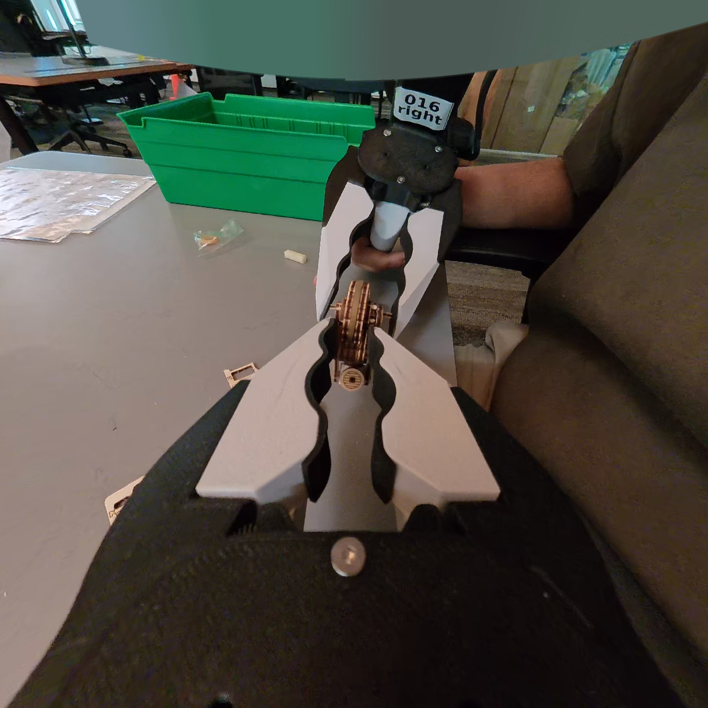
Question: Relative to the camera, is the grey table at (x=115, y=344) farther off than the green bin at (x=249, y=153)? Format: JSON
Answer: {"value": false}

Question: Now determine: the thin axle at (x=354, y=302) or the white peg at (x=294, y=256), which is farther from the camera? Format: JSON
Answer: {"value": "white peg"}

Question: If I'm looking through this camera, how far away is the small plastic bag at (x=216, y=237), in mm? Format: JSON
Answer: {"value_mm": 361}

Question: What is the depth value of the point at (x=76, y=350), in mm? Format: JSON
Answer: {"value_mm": 237}

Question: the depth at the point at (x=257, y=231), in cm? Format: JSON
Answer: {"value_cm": 38.6}

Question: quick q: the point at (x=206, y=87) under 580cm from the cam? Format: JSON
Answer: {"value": true}

